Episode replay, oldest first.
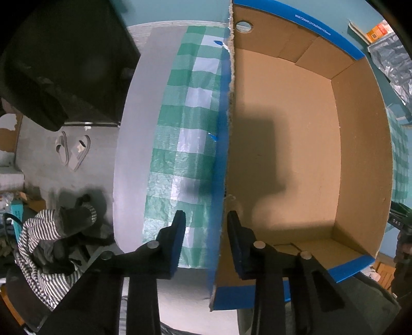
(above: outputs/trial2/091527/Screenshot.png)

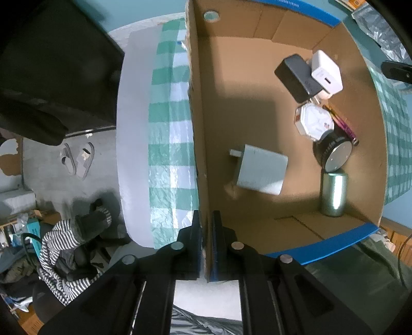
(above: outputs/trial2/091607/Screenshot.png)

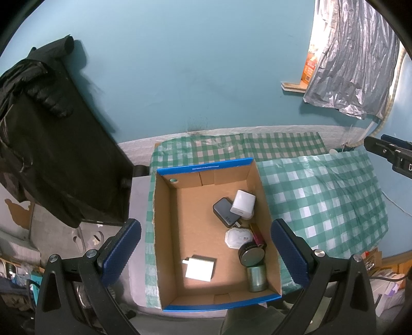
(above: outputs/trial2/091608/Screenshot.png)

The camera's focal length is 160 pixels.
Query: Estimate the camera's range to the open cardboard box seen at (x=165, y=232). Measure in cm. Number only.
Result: 33.4
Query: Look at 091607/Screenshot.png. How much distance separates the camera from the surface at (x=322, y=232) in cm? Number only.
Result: 13.9
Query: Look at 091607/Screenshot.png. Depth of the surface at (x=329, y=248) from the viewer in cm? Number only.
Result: 10.5
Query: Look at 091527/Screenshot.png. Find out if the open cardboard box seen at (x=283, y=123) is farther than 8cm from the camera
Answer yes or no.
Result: Yes
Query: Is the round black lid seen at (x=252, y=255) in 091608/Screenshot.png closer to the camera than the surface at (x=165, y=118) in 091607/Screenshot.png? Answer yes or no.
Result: No
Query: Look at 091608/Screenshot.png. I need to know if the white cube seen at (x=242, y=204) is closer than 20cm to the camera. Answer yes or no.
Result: No
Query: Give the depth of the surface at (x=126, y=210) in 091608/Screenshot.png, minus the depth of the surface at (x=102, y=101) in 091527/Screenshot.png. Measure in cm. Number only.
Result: 44.2
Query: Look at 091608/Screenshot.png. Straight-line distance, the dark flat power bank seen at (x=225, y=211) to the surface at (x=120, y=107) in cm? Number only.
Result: 73.6
